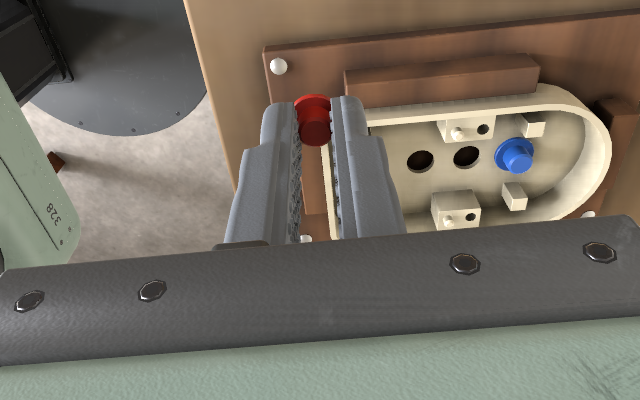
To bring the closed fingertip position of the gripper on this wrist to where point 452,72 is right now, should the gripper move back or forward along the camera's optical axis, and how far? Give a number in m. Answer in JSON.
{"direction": "forward", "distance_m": 0.038}

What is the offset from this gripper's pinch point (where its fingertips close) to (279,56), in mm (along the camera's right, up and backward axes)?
(-17, 39, -48)

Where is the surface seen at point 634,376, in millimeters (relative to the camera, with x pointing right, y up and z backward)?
(37, -21, -54)

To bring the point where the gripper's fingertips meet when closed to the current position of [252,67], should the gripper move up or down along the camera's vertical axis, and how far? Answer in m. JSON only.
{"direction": "up", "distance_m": 0.038}

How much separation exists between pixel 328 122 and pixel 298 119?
14 mm

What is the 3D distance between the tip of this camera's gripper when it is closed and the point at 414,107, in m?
0.06

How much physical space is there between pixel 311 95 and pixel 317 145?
1.7 cm

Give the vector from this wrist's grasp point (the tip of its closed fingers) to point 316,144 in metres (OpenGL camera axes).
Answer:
(0.000, -0.007, 0.003)

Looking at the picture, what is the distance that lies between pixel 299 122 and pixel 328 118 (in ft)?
0.03

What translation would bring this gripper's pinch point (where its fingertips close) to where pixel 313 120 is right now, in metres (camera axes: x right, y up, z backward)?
(0.000, 0.000, 0.009)

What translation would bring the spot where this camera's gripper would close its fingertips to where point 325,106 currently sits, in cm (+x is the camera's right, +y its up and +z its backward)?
(0.4, 0.6, 0.2)

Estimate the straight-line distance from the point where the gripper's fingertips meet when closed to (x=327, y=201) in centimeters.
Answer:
7.1

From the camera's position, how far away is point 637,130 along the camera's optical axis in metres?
0.25

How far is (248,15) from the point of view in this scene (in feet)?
0.68

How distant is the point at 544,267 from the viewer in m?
0.07

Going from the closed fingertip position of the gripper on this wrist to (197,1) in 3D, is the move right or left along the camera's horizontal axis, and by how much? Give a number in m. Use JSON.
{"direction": "left", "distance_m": 0.053}

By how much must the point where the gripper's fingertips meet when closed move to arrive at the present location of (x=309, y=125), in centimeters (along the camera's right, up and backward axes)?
(-0.2, -0.2, 0.8)

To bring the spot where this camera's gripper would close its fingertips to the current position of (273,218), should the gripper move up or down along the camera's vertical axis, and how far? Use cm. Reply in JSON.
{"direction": "down", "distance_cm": 3.1}

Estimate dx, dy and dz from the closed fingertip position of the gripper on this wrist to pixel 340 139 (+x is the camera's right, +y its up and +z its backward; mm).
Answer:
(8, -9, 30)

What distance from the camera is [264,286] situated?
0.237ft
